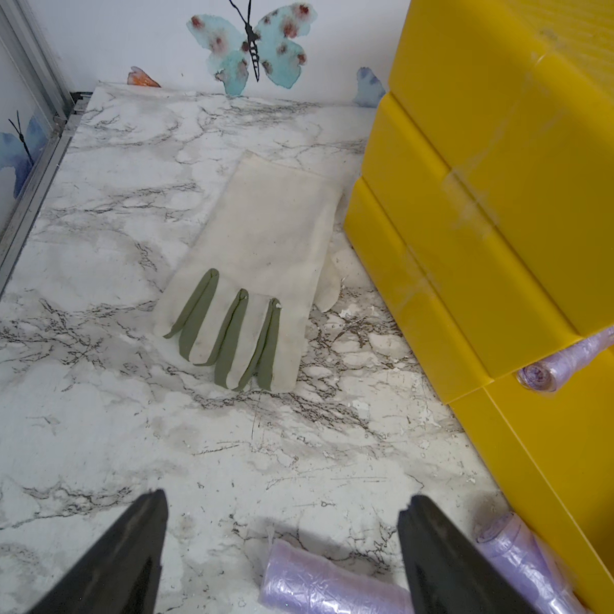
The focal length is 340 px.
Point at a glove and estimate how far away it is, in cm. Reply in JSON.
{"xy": [236, 301], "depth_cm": 33.4}
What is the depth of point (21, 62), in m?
0.424
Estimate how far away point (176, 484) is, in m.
0.277
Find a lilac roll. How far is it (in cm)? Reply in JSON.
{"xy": [304, 585], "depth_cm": 23.0}
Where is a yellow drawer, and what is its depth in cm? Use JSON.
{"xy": [512, 323], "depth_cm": 20.8}
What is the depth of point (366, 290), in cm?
35.9
